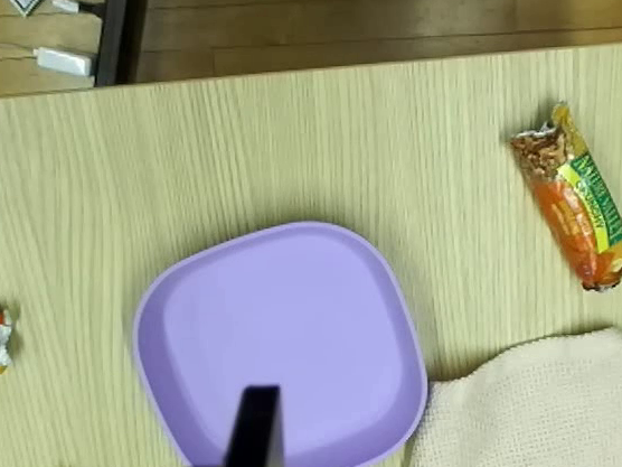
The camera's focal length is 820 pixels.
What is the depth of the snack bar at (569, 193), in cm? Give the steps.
True size ≈ 11.9 cm
Edges: (537, 128), (615, 284)
Size in pixels = √((615 − 537)² + (284 − 128)²) = 174 px
Distance from the camera = focal length × true size / size in pixels = 820 × 11.9 / 174 = 56.1 cm
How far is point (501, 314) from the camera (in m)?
0.58
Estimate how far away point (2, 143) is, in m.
0.52
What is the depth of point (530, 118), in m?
0.54
